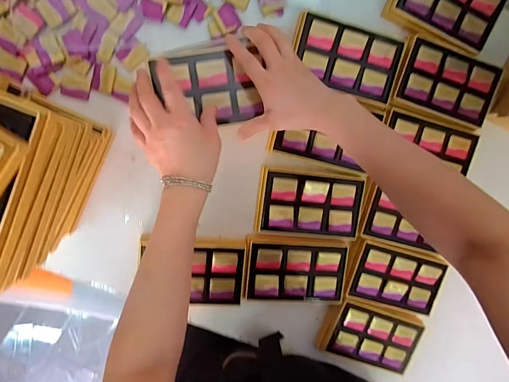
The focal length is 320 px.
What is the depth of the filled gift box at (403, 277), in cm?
53.8
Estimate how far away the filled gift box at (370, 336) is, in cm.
55.6
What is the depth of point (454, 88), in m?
0.481
